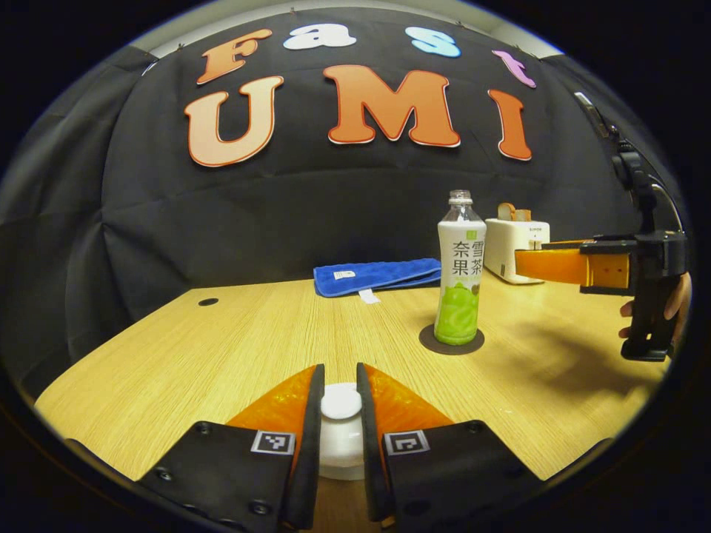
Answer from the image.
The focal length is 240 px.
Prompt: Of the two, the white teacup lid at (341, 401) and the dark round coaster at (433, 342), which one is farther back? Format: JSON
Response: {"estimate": "dark round coaster"}

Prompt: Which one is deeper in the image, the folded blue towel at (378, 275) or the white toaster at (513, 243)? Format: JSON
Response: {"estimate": "folded blue towel"}

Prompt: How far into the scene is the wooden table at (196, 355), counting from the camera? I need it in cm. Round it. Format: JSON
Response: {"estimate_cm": 28}

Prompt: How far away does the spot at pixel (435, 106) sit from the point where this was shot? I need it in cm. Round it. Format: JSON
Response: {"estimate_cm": 50}

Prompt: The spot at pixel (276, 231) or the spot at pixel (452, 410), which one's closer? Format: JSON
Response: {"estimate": "spot at pixel (452, 410)"}

